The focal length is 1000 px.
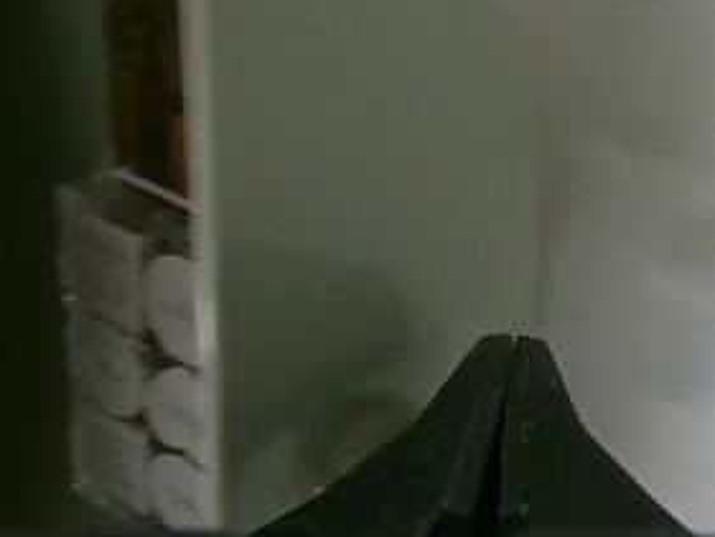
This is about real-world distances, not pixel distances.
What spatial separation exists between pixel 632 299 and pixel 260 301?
0.093 meters

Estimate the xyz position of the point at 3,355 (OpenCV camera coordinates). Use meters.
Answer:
(-0.080, 0.020, 0.250)

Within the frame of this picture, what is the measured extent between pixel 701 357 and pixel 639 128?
0.045 meters

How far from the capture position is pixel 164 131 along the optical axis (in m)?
0.174

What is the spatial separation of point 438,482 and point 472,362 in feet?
0.127

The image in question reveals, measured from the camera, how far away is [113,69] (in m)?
0.179

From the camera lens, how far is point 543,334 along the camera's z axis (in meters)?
0.206

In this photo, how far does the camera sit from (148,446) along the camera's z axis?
0.181m

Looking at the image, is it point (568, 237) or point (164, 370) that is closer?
point (164, 370)

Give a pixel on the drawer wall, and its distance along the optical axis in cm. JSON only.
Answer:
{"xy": [202, 13], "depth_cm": 10.7}

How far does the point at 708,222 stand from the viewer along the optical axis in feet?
0.560

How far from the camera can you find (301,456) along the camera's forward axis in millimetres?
131

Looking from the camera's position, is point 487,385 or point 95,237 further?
point 95,237

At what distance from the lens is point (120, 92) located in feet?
0.587

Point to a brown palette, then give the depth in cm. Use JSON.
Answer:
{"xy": [141, 87], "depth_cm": 17.5}

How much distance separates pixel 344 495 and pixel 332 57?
0.056 meters

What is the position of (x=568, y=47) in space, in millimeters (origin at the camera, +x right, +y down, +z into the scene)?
(38, -40, 178)

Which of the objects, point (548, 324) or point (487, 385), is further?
point (548, 324)

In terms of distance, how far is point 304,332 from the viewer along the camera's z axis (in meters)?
0.126
